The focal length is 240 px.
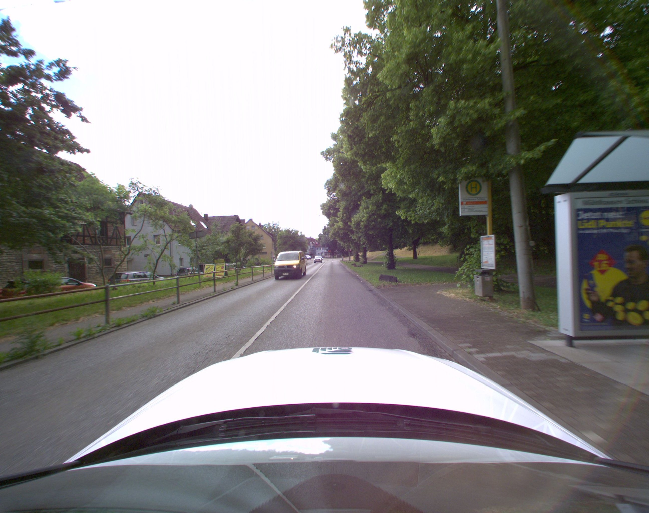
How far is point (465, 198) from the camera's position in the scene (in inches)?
259

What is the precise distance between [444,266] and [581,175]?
2056 cm

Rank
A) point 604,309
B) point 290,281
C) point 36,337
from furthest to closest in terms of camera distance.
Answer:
point 290,281 > point 36,337 > point 604,309

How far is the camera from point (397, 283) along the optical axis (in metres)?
11.2

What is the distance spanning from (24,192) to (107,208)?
3.05 m

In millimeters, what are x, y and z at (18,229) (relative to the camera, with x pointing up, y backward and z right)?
(685, -6578, -8409)

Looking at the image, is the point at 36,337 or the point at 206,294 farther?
the point at 206,294

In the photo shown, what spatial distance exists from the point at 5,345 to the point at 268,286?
28.7ft

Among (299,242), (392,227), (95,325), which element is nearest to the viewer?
(95,325)

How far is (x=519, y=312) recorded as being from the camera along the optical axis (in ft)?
17.4

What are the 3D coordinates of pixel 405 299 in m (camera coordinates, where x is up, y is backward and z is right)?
(-1.42, -7.84, 2.46)

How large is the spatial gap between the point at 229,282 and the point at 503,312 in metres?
13.6

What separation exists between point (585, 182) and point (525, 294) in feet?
9.08

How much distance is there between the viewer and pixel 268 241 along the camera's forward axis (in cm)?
6977

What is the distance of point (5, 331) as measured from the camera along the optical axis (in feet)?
16.5

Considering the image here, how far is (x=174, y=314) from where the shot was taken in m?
6.88

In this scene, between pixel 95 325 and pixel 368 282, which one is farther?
pixel 368 282

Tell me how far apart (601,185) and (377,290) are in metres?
7.30

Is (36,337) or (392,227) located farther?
(392,227)

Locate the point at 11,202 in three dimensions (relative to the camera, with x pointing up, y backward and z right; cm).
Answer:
(134, -627, -820)

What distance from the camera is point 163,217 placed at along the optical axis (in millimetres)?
11905

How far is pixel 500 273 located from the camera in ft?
24.0

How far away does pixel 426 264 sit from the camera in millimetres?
26448
